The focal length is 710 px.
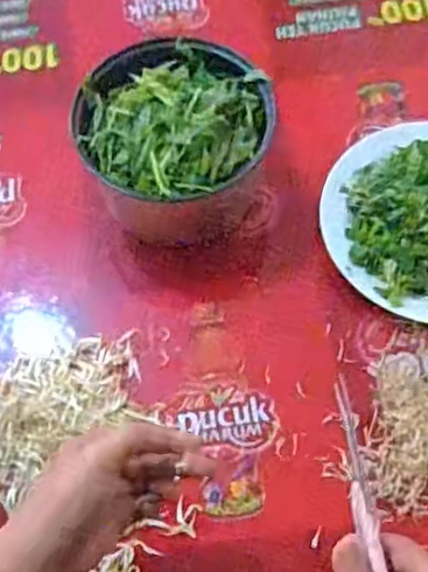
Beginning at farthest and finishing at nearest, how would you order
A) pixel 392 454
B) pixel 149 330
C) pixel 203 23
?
1. pixel 203 23
2. pixel 149 330
3. pixel 392 454

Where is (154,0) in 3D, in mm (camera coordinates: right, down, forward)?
(-69, -327, 833)

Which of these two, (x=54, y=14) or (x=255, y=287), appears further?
(x=54, y=14)

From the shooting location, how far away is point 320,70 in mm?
789

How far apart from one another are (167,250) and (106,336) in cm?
10.9

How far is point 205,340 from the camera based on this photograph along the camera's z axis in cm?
65.1

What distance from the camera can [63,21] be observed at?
0.829 m

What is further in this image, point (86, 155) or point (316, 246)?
point (316, 246)

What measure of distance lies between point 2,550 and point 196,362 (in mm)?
273

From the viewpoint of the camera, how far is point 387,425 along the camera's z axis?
0.600 m

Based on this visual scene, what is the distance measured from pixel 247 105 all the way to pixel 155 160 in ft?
0.351

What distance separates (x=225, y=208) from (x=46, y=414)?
0.894 ft

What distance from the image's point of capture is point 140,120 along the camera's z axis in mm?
629

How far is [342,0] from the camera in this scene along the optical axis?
828 mm

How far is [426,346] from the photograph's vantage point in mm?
638

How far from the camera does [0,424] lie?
1.996ft

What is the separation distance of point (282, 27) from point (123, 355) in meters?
0.425

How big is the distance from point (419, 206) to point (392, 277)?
67mm

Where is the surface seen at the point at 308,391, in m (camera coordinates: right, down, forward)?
(0.083, 0.093, 0.620)

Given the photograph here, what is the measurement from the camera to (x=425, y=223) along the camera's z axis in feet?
2.090

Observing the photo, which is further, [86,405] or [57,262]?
[57,262]

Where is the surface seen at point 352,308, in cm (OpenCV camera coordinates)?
(12.9, 2.2, 66.3)

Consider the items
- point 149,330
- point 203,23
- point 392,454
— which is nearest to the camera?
point 392,454
